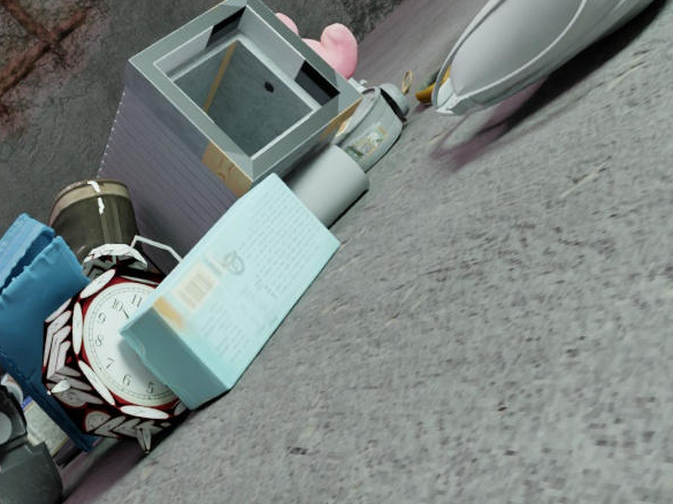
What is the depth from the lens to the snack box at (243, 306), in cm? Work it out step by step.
Edge pixels: (309, 208), (158, 380)
Real span parallel to the image plane ≈ 16.0 cm
Span in pixels = √((309 - 158)² + (380 - 208)²) = 229 px
Focal length ≈ 1060 px
Depth = focal length · real span / span in pixels = 1060 · 16.0 / 229 = 74.1 cm
